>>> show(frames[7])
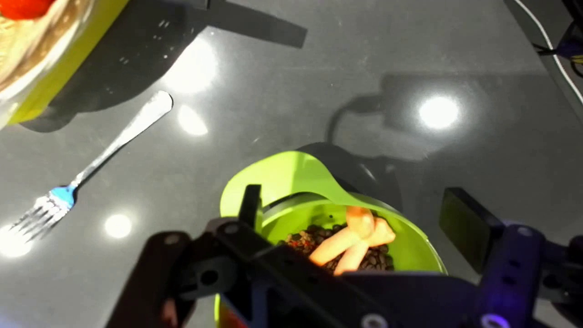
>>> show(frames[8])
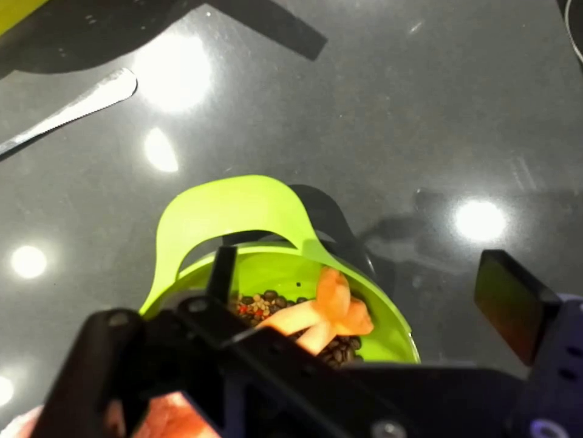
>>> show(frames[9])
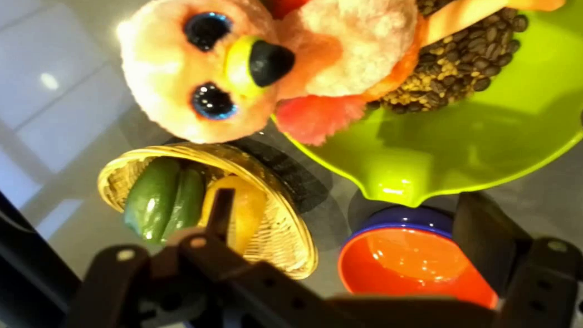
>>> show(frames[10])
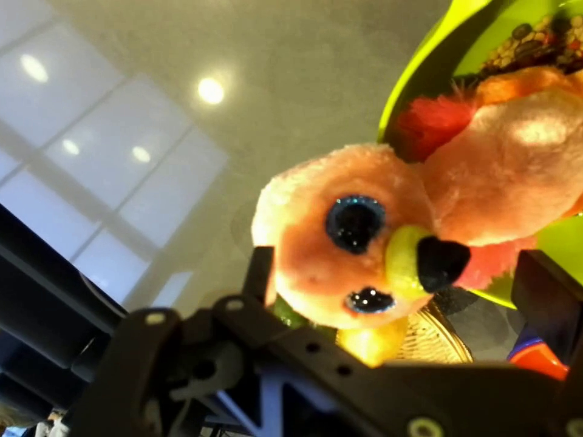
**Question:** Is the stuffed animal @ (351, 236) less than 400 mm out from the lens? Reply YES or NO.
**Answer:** YES

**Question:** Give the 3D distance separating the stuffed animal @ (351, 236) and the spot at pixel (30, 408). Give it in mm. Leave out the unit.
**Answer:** 5238

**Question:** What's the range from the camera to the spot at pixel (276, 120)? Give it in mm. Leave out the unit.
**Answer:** 336

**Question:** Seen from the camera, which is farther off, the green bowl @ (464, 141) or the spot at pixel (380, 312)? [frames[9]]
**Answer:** green bowl @ (464, 141)

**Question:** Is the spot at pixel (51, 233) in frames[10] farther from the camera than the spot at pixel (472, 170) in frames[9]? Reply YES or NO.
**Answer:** YES

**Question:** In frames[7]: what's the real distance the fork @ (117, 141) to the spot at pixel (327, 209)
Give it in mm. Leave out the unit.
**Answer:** 210

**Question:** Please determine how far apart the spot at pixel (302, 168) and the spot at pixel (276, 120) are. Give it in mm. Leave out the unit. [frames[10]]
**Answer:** 166

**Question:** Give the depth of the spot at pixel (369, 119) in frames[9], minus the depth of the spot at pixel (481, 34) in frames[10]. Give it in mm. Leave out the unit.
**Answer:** 91

